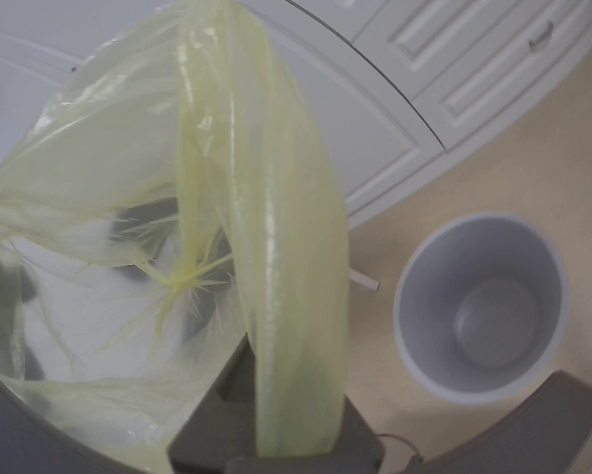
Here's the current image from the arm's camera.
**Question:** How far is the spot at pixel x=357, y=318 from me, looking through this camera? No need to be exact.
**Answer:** Roughly 62cm.

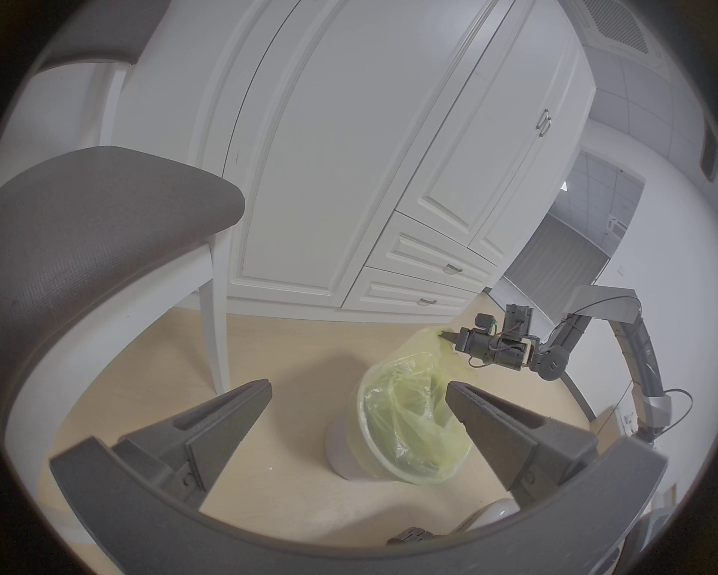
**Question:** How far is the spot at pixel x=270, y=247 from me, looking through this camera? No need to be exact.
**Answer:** Roughly 44cm.

